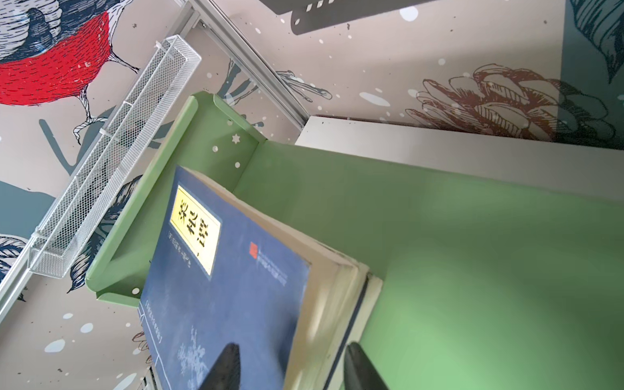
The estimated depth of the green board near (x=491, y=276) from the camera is 12.9 centimetres.
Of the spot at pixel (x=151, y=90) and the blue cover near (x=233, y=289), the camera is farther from the spot at pixel (x=151, y=90).
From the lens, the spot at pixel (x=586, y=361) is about 10.3 centimetres away.
